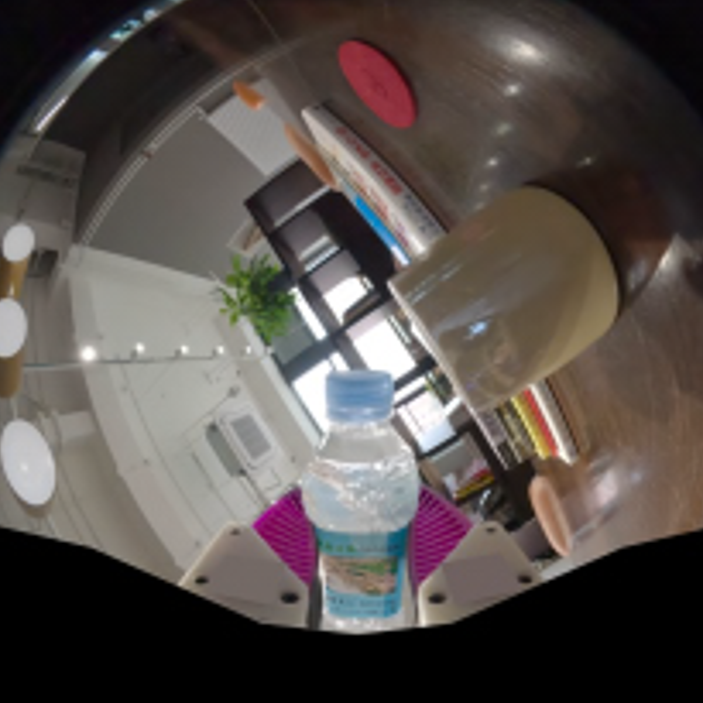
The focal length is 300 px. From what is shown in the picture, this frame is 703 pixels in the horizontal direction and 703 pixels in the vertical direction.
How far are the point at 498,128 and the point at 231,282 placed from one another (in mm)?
1848

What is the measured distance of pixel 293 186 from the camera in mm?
1790

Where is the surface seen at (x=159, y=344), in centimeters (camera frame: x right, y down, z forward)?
(-305.2, -13.7, 405.8)

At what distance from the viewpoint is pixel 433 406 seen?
18.811ft

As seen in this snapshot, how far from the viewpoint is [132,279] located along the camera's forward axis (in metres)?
3.58

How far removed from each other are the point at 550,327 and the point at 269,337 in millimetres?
1872

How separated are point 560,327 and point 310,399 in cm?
646.8

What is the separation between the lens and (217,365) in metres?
5.48

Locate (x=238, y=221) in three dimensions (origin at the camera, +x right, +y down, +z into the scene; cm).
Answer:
(-172.4, -199.5, 403.6)

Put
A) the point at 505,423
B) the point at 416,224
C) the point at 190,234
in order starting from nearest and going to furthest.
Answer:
the point at 416,224
the point at 505,423
the point at 190,234

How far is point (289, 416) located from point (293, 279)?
15.683ft

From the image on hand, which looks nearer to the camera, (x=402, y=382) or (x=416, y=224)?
(x=416, y=224)

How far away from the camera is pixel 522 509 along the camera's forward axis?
1303 millimetres

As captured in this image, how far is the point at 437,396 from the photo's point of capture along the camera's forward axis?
558.3 cm

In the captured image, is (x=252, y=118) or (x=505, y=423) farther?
(x=252, y=118)

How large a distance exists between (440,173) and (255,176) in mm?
4110

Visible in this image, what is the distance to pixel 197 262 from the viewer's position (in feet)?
14.21

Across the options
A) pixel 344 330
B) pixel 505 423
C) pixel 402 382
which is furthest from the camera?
pixel 344 330

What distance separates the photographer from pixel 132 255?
3.17 metres

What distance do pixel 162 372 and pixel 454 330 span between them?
16.167 feet

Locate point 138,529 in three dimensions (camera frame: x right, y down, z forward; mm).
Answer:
(-2277, 1851, 2084)

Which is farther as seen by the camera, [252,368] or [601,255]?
[252,368]

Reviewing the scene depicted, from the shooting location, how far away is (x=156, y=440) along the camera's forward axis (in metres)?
3.22
